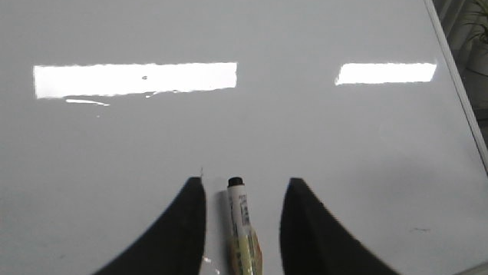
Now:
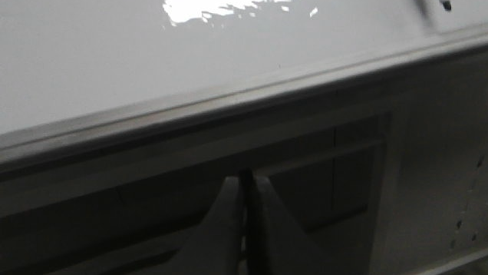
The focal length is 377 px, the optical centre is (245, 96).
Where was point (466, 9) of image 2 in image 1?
out of view
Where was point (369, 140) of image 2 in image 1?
out of view
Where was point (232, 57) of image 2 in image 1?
out of view
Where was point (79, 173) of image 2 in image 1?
out of view
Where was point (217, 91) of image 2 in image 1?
out of view
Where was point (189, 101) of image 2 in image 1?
out of view
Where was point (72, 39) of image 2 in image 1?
out of view
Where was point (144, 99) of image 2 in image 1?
out of view
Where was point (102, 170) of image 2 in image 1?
out of view
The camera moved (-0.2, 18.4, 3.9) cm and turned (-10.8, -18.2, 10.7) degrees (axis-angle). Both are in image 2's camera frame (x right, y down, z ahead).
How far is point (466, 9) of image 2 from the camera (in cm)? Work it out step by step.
Same point in image 1: out of view, so can't triangulate
Depth by eye: about 29.3 cm
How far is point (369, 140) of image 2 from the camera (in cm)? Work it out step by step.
Same point in image 1: out of view, so can't triangulate
Depth by eye: about 38.1 cm
